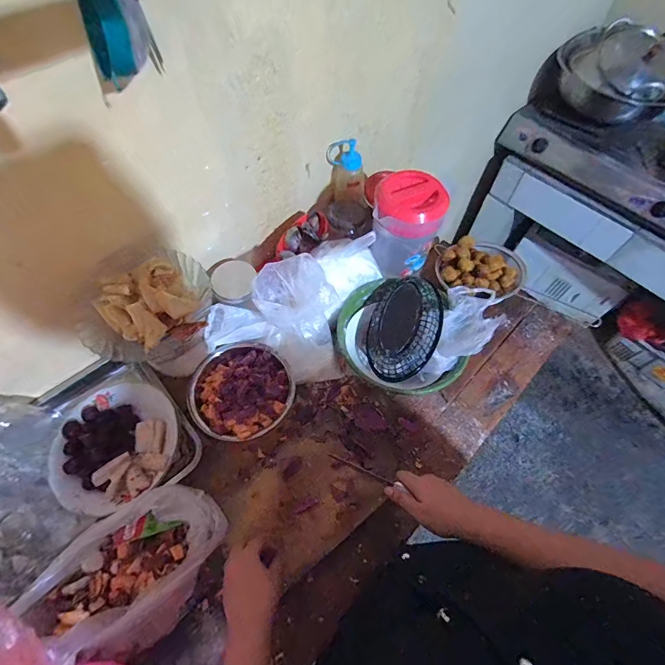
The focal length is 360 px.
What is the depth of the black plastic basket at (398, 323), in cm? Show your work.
Edges: (402, 277), (402, 381)
True size ≈ 19.1 cm
Apparent size = 381 - 277 = 104 px
Distance from the camera = focal length * true size / apparent size = 360 * 19.1 / 104 = 66.1 cm
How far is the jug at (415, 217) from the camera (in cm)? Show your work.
Edges: (409, 169), (409, 274)
True size ≈ 20.3 cm
Apparent size = 274 - 169 = 105 px
Distance from the camera = focal length * true size / apparent size = 360 * 20.3 / 105 = 69.6 cm
